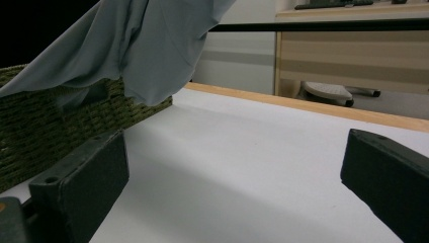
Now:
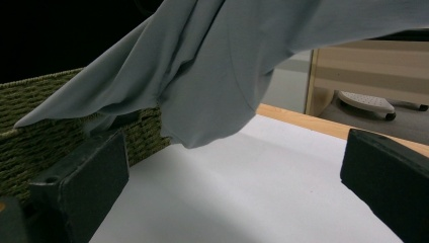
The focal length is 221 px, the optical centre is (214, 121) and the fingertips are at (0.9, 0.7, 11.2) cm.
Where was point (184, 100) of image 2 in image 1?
[139, 62]
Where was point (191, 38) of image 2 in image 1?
[136, 10]
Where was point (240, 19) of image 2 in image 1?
out of view
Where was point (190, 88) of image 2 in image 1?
[142, 51]
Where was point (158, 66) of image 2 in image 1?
[115, 35]
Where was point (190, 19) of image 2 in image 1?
out of view
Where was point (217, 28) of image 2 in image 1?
[152, 1]
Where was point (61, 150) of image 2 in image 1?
[36, 121]
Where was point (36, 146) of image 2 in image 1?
[13, 116]
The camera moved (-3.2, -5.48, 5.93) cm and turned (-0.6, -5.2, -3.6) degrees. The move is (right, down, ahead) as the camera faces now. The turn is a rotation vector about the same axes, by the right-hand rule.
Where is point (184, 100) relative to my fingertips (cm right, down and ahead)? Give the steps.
Match in image 1: (139, 62)
Lens distortion: small
With the camera's turn undone = (139, 62) rotated by (0.6, 5.2, 3.6) degrees = (164, 57)
Parallax in y = 57 - 100 = -43 px
Pixels from centre = 57 - 121 = -64 px
Depth = (focal length * move down - pixels from centre * move ahead) / parallax = (221 * (-5.48) - (-64) * 5.93) / (-43) = (-1211.08 - (-379.52)) / (-43) = -831.56 / (-43) = 19.3 cm
Right of the camera = (x - centre x) * depth / focal length = (184 - 214) * 19.3 / 221 = -2.6 cm
Down from the camera = (y - centre y) * depth / focal length = (100 - 121) * 19.3 / 221 = -1.8 cm
Offset = (right, down, depth) - fingertips = (-2.6, -1.8, 19.3) - (0.9, 0.7, 11.2) = (-3.5, -2.5, 8.1) cm
Between the fingers? no
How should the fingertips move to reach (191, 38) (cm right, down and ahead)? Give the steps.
Match in image 1: (136, 10)
Lens distortion: small
With the camera's turn undone = (136, 10) rotated by (0.6, 5.2, 3.6) degrees = (165, 6)
Parallax in y = 6 - 38 = -32 px
Pixels from centre = 6 - 121 = -115 px
Depth = (focal length * move down - pixels from centre * move ahead) / parallax = (221 * (-5.48) - (-115) * 5.93) / (-32) = (-1211.08 - (-681.95)) / (-32) = -529.13 / (-32) = 16.5 cm
Right of the camera = (x - centre x) * depth / focal length = (191 - 214) * 16.5 / 221 = -1.7 cm
Down from the camera = (y - centre y) * depth / focal length = (38 - 121) * 16.5 / 221 = -6.2 cm
Offset = (right, down, depth) - fingertips = (-1.7, -6.2, 16.5) - (0.9, 0.7, 11.2) = (-2.6, -6.9, 5.3) cm
Between the fingers? no
